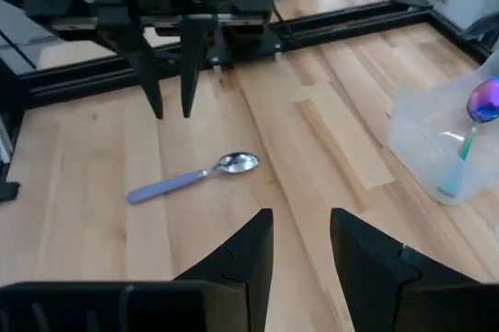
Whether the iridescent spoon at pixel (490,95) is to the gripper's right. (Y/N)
Y.
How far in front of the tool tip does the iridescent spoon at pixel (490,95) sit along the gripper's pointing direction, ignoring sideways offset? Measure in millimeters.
295
